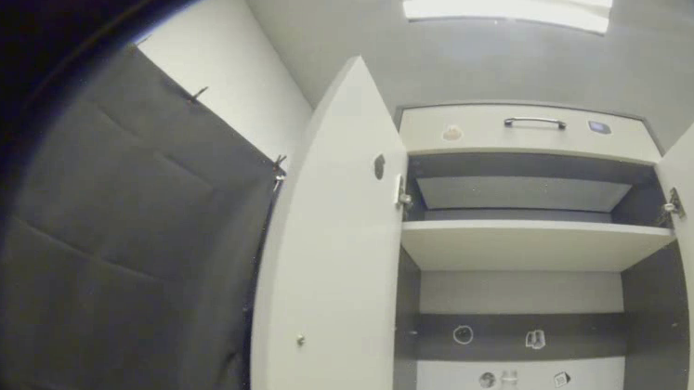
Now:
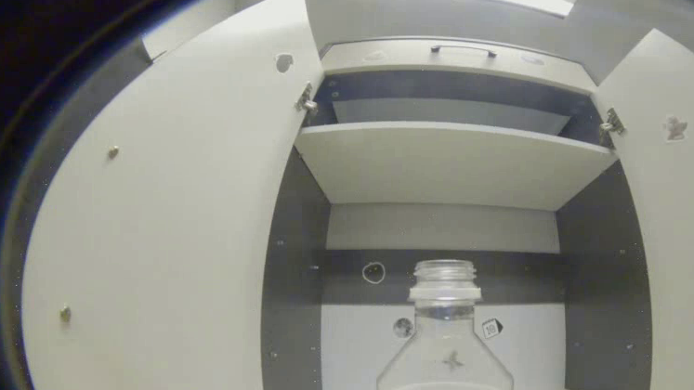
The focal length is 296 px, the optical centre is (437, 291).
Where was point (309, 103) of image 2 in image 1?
[405, 198]
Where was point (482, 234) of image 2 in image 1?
[554, 297]
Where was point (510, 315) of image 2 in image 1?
[577, 368]
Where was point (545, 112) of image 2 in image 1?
[610, 183]
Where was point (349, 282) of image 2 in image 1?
[442, 343]
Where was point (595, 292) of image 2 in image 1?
[648, 352]
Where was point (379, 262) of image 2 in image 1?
[467, 325]
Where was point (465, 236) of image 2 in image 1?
[540, 299]
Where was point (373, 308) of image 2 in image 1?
[461, 364]
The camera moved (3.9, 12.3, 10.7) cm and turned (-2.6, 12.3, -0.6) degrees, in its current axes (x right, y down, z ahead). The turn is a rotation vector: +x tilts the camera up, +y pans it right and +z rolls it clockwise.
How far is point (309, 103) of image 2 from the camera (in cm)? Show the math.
In image 1: (405, 198)
Lens distortion: too large to triangulate
Depth ≈ 32.6 cm
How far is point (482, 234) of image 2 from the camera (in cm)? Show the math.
In image 1: (554, 297)
Lens distortion: too large to triangulate
Depth ≈ 60.2 cm
